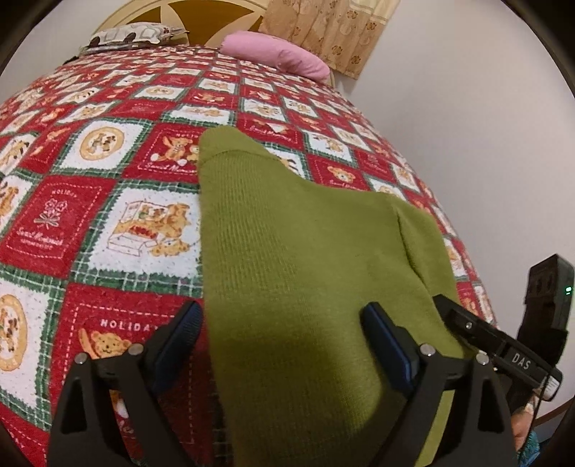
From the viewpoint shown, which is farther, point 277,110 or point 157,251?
point 277,110

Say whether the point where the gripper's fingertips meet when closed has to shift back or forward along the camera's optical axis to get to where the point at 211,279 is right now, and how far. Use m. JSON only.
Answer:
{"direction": "back", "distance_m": 0.038}

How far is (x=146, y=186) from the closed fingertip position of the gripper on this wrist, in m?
0.127

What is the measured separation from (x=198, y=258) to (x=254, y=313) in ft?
0.194

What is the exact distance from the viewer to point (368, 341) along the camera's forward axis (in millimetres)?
92

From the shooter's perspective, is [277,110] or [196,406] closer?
[196,406]

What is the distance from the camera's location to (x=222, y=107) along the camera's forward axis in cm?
26.6

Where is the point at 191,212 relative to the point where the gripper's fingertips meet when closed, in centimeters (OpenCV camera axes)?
(-6.0, -5.7, 0.9)

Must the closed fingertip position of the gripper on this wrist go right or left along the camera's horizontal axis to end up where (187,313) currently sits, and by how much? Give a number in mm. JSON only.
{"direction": "left", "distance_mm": 41}

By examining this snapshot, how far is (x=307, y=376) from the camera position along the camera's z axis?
0.070m

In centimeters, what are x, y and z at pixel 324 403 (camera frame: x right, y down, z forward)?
(1.6, 5.8, 6.5)

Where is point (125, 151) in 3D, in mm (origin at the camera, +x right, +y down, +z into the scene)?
(-140, -86, 149)

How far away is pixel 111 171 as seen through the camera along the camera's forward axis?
0.132 metres

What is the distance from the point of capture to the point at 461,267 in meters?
0.264

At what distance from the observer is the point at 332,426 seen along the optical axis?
6.1 centimetres

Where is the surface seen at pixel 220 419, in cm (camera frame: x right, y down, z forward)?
(-2.7, 7.9, 7.5)

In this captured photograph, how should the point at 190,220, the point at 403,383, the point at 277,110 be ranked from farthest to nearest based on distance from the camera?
the point at 277,110
the point at 190,220
the point at 403,383

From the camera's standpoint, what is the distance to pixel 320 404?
0.212ft

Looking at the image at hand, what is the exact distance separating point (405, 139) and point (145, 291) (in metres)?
1.848

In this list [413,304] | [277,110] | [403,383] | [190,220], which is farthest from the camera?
[277,110]

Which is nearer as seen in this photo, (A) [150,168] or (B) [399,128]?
(A) [150,168]

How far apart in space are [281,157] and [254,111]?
0.448 feet

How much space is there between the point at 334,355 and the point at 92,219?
0.158 metres

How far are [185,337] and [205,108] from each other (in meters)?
0.286

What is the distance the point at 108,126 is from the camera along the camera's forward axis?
0.511 feet

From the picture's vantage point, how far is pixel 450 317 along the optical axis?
104mm

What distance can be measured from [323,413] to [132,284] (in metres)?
0.108
